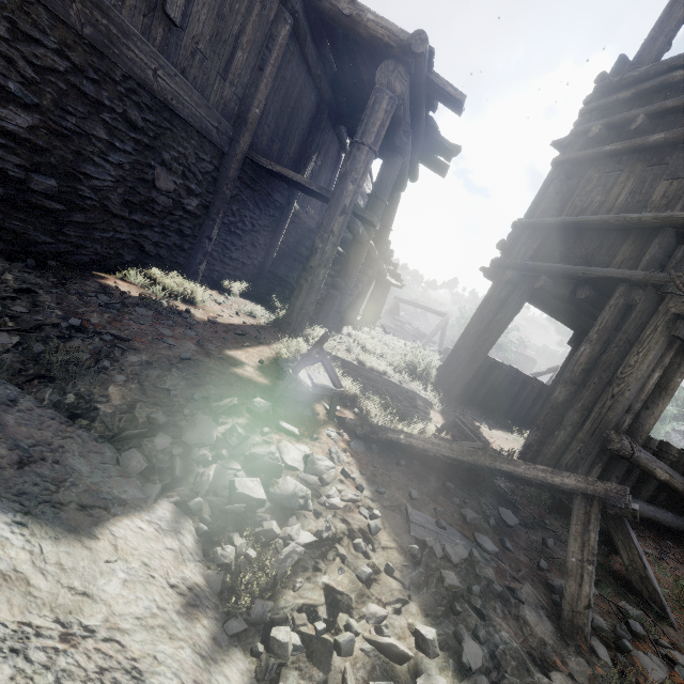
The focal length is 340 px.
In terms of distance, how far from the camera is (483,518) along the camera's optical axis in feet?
9.08

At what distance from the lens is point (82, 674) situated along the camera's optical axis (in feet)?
3.49

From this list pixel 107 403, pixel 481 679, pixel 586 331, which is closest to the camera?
pixel 481 679

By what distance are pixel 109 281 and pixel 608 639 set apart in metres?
5.59

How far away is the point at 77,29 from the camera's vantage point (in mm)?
3129

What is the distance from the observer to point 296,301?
581cm

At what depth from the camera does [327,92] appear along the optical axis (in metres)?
7.68

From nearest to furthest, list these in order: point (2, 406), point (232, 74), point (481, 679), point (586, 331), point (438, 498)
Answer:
point (481, 679)
point (2, 406)
point (438, 498)
point (232, 74)
point (586, 331)

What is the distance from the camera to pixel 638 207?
5094 millimetres

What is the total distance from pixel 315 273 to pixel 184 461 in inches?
161

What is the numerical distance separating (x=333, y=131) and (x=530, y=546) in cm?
989

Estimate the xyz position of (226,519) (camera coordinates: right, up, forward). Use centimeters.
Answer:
(-63, -97, 187)

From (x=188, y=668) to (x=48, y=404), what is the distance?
174 centimetres

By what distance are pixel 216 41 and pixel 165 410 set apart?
5.12 m

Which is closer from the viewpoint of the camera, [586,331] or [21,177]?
[21,177]

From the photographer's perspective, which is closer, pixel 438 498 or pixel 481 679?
pixel 481 679

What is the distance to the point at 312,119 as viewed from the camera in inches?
306

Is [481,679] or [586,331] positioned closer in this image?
[481,679]

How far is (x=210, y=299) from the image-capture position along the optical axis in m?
5.40

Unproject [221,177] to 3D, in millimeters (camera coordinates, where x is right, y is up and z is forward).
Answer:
(-2052, 2799, 5836)

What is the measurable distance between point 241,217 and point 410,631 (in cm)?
688

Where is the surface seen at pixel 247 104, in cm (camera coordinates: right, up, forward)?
(-157, 395, 568)

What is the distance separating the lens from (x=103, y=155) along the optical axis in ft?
12.6
